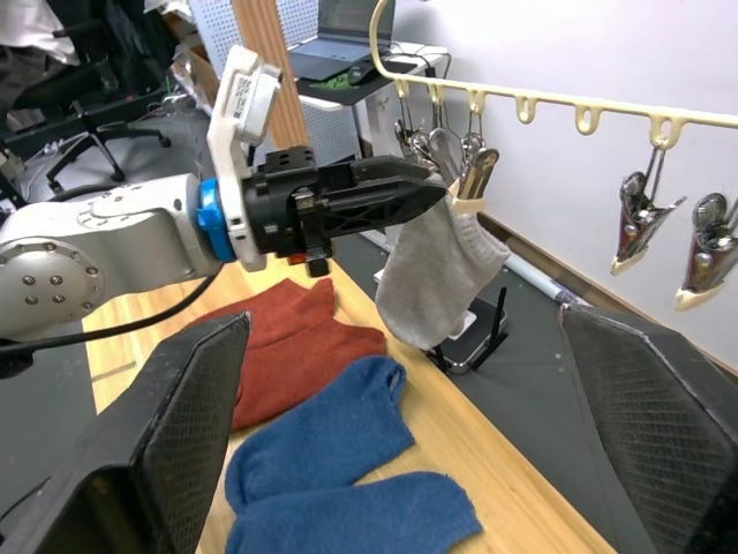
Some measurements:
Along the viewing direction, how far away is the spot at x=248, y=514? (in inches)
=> 13in
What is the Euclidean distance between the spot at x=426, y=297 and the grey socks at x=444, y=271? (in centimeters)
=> 4cm
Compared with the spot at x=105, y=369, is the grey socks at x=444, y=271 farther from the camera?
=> no
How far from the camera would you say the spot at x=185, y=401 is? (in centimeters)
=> 7cm
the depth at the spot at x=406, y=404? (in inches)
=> 16in
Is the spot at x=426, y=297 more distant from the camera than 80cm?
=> no
